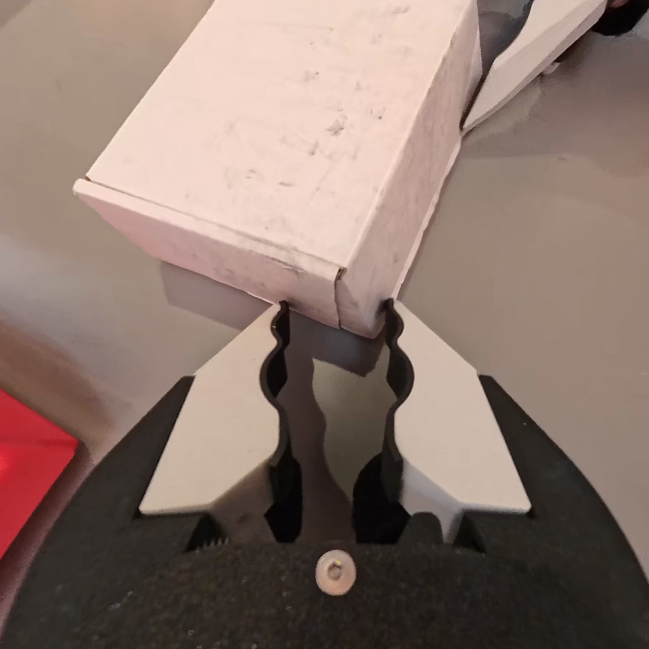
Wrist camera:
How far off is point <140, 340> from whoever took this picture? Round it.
About 0.17 meters.
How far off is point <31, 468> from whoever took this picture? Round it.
About 0.11 meters.
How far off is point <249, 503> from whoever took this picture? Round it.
About 0.07 meters.
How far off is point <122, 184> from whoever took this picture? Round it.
About 0.13 meters.
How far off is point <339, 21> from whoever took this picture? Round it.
About 0.14 meters.
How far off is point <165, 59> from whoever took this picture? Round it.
About 0.23 meters.
